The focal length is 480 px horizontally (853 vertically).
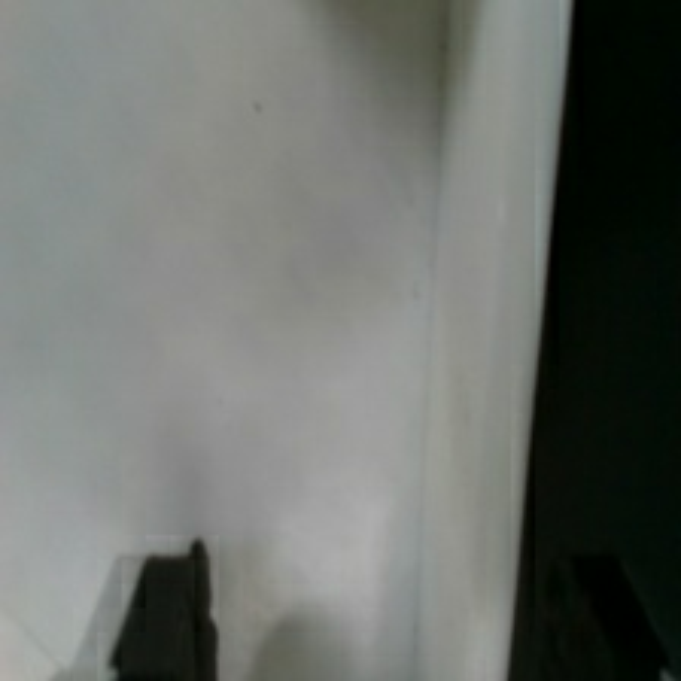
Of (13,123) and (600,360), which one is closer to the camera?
(13,123)

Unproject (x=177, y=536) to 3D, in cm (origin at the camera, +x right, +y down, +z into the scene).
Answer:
(-3.1, 2.1, 8.9)

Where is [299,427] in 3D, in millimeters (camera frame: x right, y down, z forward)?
(-8, 9, 88)

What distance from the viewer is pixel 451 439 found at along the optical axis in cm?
8.5

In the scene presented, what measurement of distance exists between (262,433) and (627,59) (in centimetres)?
7.6

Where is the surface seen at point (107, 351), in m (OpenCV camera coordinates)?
(-0.040, 0.002, 0.081)

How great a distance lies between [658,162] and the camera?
0.09m

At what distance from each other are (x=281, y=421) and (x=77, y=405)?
0.113 ft

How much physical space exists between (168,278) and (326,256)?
0.087ft

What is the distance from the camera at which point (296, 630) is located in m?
0.10

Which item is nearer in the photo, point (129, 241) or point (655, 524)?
point (129, 241)

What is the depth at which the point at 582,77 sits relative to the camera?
3.38 inches

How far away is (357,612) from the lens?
0.10 metres

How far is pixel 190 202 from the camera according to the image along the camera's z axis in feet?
0.26

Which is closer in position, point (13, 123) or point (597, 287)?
point (13, 123)

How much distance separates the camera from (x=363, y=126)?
7.9cm

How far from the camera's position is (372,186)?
0.08 metres

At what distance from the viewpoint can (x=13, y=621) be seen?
0.09 meters

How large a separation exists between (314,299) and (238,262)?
1.3 centimetres

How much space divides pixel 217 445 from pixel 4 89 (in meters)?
0.04
